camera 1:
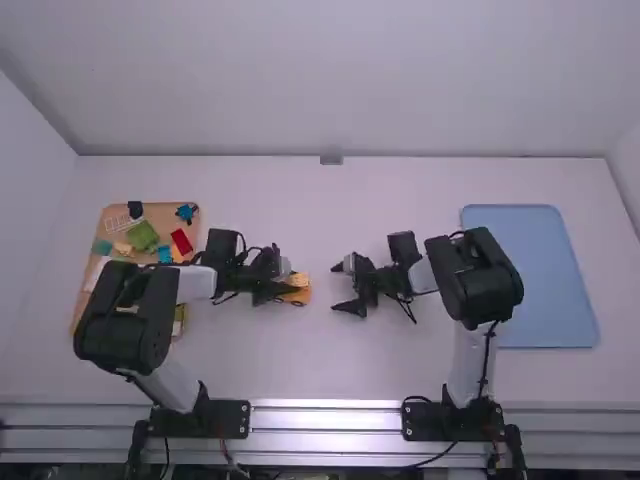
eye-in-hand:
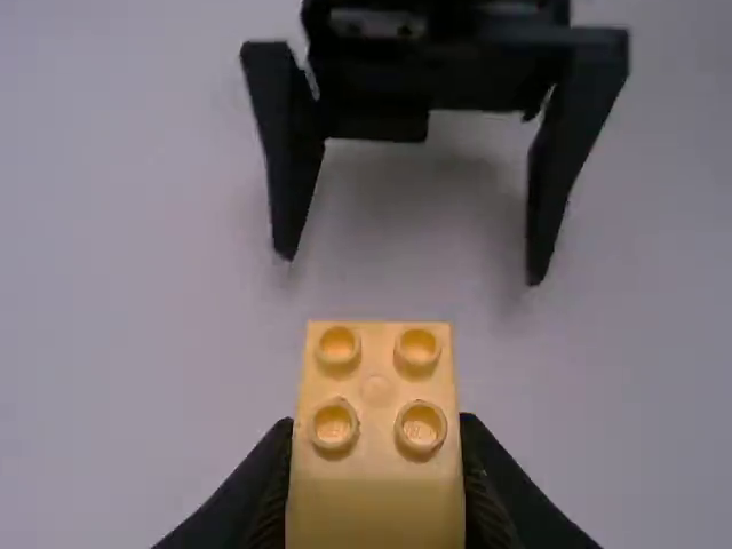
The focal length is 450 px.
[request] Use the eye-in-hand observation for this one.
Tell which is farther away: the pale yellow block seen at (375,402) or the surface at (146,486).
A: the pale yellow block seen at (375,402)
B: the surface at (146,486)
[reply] B
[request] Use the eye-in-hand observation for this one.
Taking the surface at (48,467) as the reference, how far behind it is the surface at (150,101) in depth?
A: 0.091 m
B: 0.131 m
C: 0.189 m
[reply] B
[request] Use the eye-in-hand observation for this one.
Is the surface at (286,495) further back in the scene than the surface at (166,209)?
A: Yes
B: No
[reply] B
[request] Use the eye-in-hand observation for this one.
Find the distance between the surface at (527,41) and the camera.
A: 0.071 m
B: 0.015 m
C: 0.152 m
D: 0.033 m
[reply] C
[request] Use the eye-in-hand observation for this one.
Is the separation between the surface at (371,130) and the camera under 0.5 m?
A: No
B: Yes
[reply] B
